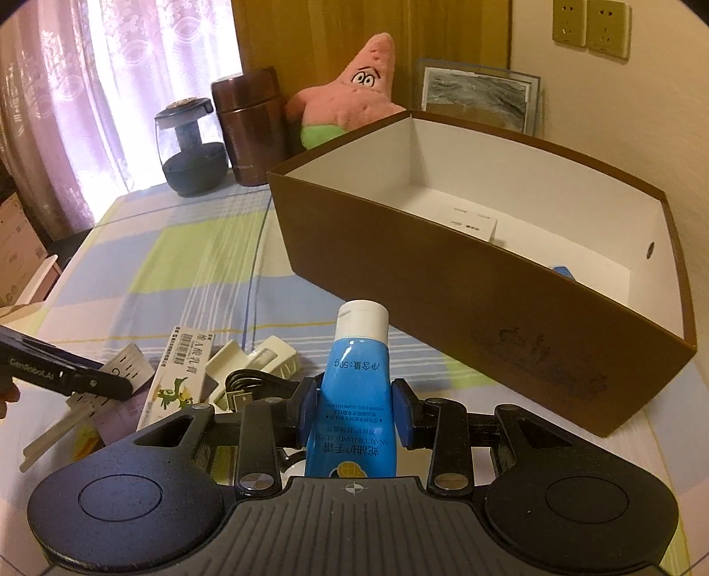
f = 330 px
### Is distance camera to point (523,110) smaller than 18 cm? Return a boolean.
false

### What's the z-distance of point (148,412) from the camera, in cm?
18.5

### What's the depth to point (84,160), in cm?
112.8

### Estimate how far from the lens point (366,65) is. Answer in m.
0.428

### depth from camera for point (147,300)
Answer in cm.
33.9

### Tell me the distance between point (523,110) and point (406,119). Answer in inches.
9.0

